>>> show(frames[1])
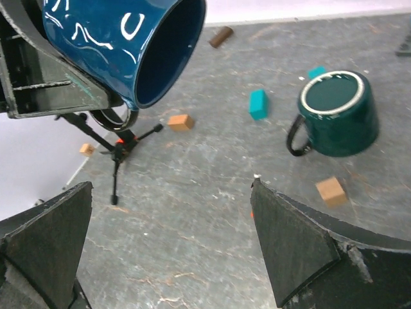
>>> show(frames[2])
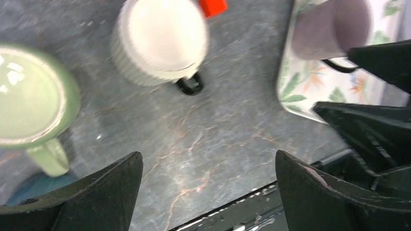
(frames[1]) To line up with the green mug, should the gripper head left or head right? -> Right
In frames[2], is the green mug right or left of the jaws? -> Left
